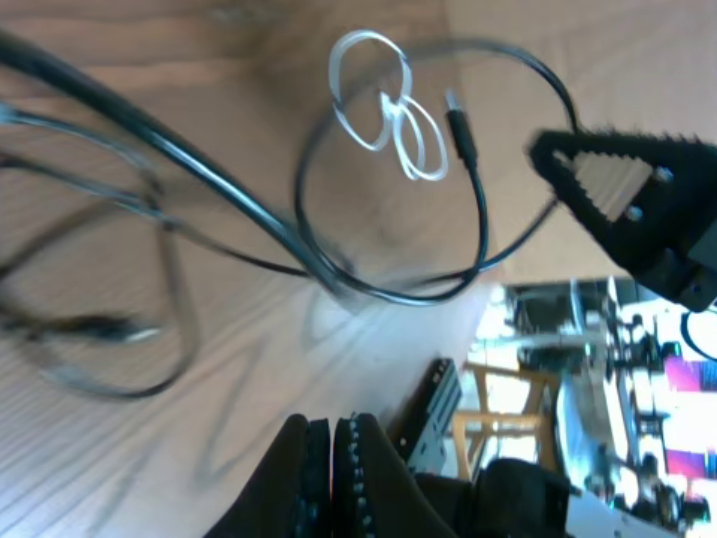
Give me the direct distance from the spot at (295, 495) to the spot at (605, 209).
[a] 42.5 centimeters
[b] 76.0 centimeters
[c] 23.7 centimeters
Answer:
[c]
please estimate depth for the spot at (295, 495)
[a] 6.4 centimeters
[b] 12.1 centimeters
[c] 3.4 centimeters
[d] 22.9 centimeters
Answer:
[a]
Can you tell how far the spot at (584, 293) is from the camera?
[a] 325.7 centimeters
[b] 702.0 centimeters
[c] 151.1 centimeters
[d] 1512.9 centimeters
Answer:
[a]
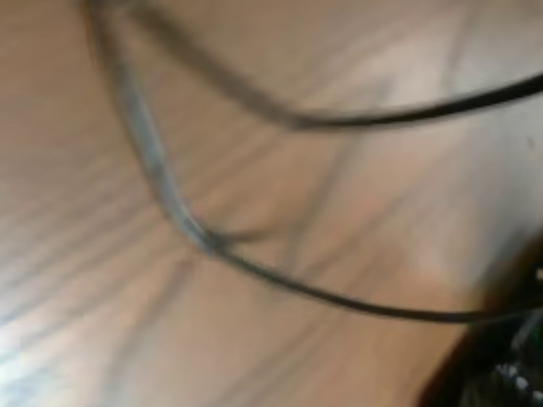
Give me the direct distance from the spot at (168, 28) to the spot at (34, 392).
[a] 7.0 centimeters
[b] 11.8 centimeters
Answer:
[b]
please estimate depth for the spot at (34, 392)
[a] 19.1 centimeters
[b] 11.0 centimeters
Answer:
[a]
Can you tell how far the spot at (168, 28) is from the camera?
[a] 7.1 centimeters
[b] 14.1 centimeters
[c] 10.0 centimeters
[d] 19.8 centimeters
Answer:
[d]
